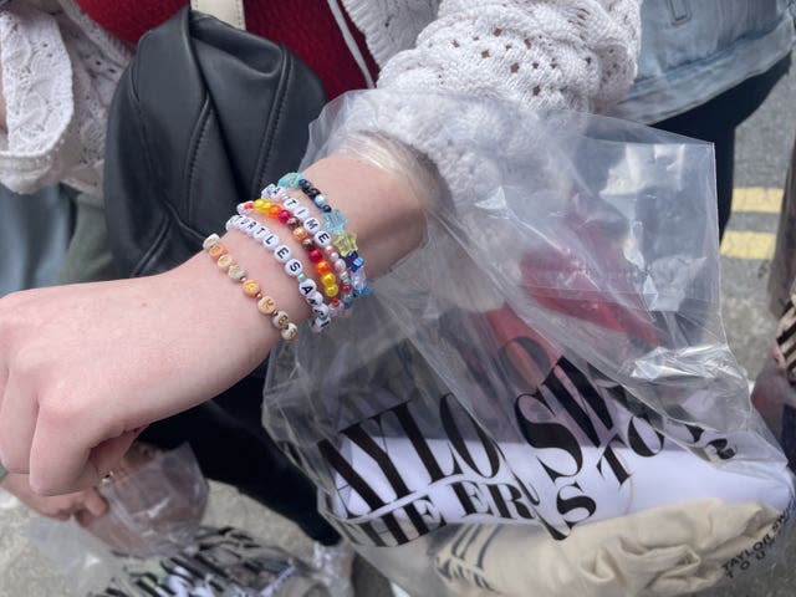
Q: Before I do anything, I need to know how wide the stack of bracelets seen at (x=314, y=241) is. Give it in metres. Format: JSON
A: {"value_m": 0.062}
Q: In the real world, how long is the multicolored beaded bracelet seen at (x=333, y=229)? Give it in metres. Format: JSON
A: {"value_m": 0.062}
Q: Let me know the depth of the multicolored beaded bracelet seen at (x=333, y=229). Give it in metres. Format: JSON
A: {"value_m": 0.499}
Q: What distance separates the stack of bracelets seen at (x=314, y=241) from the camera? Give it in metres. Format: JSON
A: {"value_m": 0.496}
